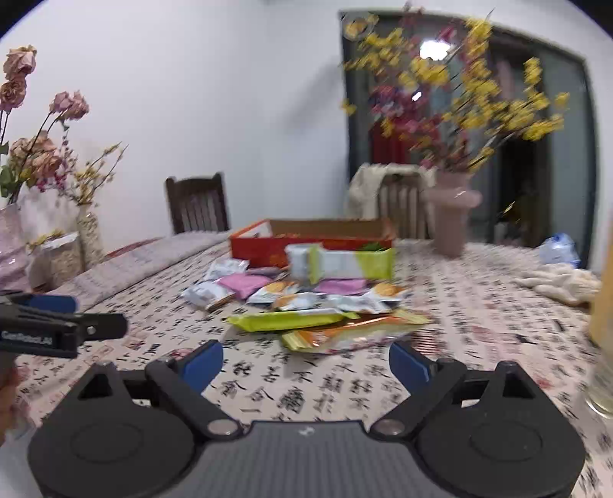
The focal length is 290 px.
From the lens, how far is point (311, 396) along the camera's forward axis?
0.241 m

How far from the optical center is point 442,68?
0.316m

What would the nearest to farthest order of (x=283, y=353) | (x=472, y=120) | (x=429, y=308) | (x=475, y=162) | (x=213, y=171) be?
1. (x=283, y=353)
2. (x=429, y=308)
3. (x=472, y=120)
4. (x=475, y=162)
5. (x=213, y=171)

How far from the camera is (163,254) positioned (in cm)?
66.4

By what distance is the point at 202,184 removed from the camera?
1.250m

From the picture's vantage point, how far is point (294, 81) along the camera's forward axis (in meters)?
1.782

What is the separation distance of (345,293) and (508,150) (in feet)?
12.647

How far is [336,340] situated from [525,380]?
0.229 m

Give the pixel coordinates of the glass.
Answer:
(602, 383)

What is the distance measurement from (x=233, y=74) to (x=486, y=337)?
184.7 centimetres

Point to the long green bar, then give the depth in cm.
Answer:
(287, 320), 32.9 cm

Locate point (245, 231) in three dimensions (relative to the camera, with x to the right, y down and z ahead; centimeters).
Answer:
(-14.1, -10.3, 63.2)

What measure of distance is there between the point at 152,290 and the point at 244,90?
1643 millimetres

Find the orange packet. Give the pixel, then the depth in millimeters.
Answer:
[353,335], 297 millimeters

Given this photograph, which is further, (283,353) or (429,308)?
(429,308)

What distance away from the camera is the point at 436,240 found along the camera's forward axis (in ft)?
2.084

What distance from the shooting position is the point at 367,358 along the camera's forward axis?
0.288m

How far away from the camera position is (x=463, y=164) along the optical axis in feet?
1.823

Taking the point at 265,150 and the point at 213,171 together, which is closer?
the point at 213,171

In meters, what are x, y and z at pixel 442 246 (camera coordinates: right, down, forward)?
(0.319, -0.070, 0.622)
